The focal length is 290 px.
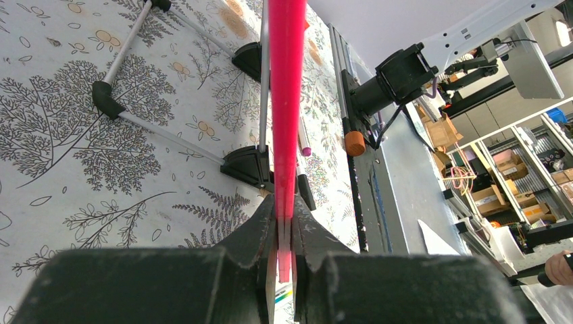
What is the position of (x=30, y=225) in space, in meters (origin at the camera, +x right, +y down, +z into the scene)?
(-0.120, 0.028, 0.134)

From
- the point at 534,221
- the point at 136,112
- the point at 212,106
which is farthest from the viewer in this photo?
the point at 534,221

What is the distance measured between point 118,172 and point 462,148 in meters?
4.173

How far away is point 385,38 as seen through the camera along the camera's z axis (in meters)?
0.818

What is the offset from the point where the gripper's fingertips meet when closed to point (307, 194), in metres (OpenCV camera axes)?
(0.022, 0.012, 0.150)

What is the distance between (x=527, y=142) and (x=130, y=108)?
170.94 inches

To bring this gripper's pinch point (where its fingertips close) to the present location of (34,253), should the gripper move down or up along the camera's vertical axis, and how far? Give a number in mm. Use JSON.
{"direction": "down", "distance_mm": 21}

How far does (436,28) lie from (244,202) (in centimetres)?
82.1

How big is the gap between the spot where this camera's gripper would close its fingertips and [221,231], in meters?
0.084

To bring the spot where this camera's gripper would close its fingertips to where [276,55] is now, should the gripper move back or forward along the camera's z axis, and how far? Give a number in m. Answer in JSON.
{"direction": "back", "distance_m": 0.096}

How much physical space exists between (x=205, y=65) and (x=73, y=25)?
11.1cm

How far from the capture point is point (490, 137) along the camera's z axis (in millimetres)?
3664

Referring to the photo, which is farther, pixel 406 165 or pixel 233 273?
pixel 406 165

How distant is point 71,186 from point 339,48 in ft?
2.247

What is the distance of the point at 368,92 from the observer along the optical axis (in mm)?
548

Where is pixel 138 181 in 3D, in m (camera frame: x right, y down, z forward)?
(-0.094, 0.010, 0.182)

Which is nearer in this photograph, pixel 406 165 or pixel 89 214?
pixel 89 214

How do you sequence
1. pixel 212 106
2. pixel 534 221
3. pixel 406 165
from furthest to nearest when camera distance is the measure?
1. pixel 534 221
2. pixel 406 165
3. pixel 212 106

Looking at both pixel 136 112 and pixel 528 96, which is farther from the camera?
pixel 528 96

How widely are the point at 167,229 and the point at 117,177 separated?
0.043 m

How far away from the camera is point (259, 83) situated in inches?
13.83

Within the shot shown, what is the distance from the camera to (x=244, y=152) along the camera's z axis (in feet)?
0.825

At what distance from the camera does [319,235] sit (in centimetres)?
9.1

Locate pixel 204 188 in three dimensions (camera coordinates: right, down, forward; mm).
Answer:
(-63, 18, 218)

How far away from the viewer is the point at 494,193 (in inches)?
133.11

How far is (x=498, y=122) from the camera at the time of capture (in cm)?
371.5

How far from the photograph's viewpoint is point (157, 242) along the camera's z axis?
0.570 feet
